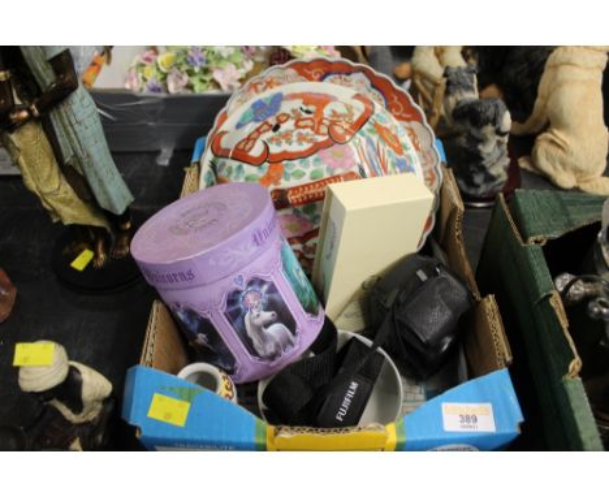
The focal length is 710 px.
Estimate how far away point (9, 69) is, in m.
0.75
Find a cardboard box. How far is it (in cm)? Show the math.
Location: (419, 428)
Opposite edges: (122, 409), (509, 362)
Span in the image = √((509 - 122)² + (409 - 362)²) = 390 px
True span ≈ 36.0 cm
Distance from the camera = focal length × true span / span in the image = 710 × 36.0 / 390 = 65.5 cm
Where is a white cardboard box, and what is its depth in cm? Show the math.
Location: (366, 238)
Opposite edges: (325, 312), (402, 174)
Span in the image = √((402 - 325)² + (312 - 174)²) = 158 px
True span ≈ 16.7 cm
Distance from the camera = focal length × true span / span in the image = 710 × 16.7 / 158 = 75.0 cm
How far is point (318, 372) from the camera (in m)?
0.74
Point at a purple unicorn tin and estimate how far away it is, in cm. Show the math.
Location: (230, 279)
Opposite edges: (178, 201), (288, 362)
Span in the image = √((288 - 178)² + (362 - 201)²) = 195 px
True span ≈ 19.3 cm
Distance from the camera = focal length × true span / span in the image = 710 × 19.3 / 195 = 70.3 cm
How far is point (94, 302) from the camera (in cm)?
96.9
